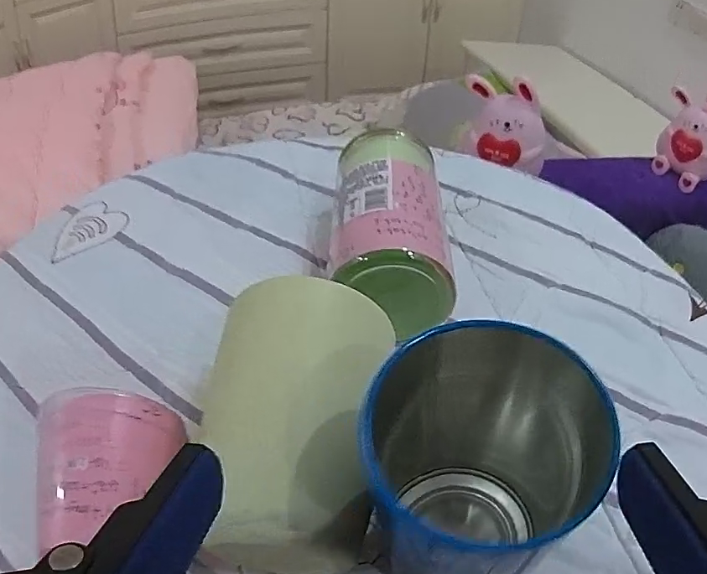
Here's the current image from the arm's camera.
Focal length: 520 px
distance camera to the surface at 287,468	16.2 centimeters.
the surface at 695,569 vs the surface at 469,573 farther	The surface at 469,573.
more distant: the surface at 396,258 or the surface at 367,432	The surface at 396,258.
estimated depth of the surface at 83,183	78.4 centimeters.
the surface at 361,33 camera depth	182.6 centimeters.
